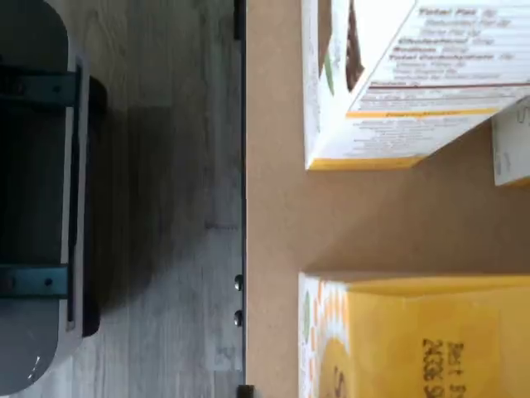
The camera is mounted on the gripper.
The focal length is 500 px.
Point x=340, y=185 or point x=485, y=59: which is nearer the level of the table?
point x=340, y=185
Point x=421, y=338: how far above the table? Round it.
13 centimeters
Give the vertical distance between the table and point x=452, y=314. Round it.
13 centimeters
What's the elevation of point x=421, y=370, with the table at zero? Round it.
13 centimeters
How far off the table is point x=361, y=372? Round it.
13 centimeters
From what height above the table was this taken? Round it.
24 centimeters
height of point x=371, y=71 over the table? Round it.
13 centimeters
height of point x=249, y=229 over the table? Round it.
0 centimeters
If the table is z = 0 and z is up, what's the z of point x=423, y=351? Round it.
13 centimeters
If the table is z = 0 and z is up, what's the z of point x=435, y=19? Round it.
15 centimeters
